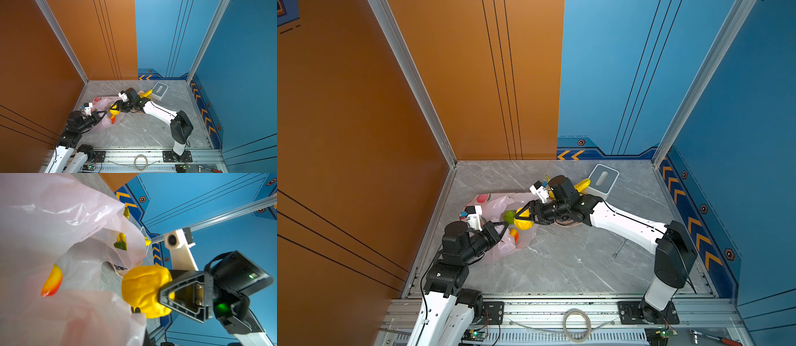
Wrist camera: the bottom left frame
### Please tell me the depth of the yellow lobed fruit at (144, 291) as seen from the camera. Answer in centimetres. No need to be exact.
The depth is 12 cm.

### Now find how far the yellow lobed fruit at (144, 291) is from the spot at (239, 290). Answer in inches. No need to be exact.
8 in or so.

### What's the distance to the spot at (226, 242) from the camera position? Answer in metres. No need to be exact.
The spot at (226, 242) sits about 0.71 m away.

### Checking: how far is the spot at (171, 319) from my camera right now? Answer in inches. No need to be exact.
That's 29 in.

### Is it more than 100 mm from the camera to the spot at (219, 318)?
Yes

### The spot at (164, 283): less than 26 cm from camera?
Yes

